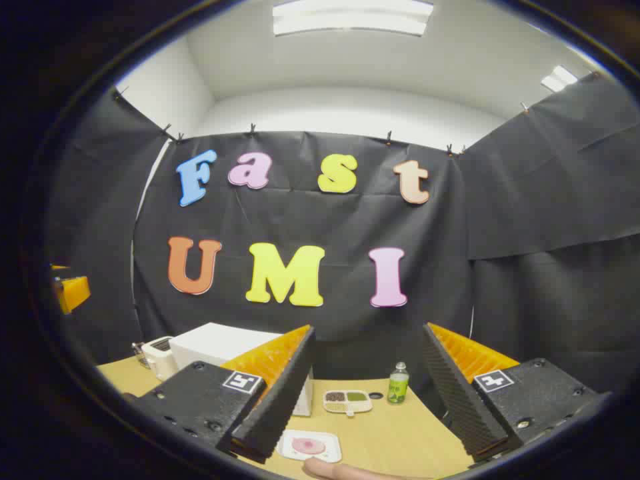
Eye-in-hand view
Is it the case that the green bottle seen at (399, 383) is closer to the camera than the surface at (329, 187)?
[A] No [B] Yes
[B]
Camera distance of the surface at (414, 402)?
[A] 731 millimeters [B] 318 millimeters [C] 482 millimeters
[C]
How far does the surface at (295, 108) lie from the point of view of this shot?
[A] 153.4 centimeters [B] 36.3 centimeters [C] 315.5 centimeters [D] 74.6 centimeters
[A]
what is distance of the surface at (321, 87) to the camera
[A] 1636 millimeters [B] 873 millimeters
[A]
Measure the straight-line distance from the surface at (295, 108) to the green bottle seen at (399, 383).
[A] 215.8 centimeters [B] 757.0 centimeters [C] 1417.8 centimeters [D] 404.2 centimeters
[A]
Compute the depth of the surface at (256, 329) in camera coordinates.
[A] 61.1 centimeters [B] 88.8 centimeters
[B]
